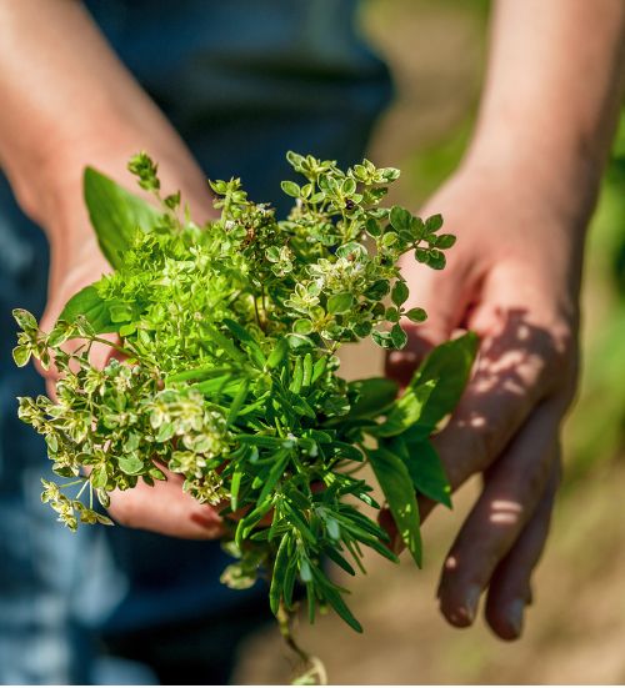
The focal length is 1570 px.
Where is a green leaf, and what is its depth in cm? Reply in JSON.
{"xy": [399, 497], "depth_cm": 54.3}
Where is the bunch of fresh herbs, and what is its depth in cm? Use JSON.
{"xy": [250, 370], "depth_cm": 50.6}
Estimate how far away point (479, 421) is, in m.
0.60
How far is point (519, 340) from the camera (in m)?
0.61
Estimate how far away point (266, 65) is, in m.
0.81
